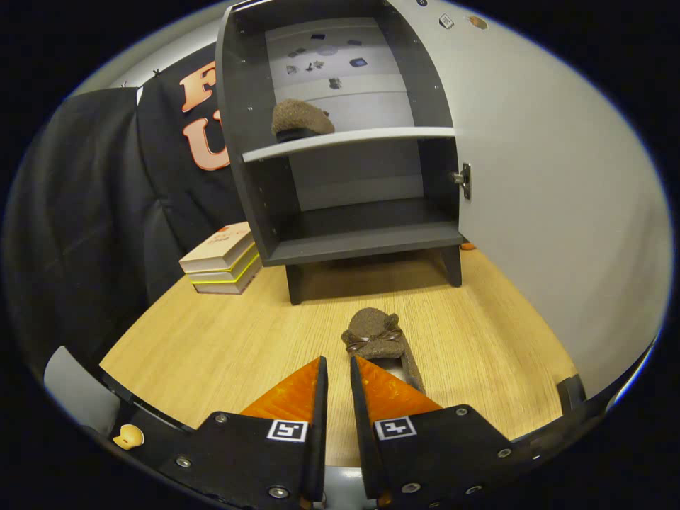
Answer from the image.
Distance between the dark grey shoe cabinet at (341, 142) and the fuzzy brown shoe at (377, 338) please
[meters] Digits only.
0.278

Which is closest to the camera between the point at (414, 421) and the dark grey shoe cabinet at (341, 142)?
point at (414, 421)

Tell me: the fuzzy brown shoe at (377, 338) or the point at (270, 194), which is nearer the camera?
fuzzy brown shoe at (377, 338)

depth from camera for the wooden table at (213, 347)
[meters] Digits only.
0.339

Camera-to-point at (430, 173) range? [meters] Digits only.
0.457

Depth of the point at (433, 181) from the viewer? [meters] Digits only.
0.447

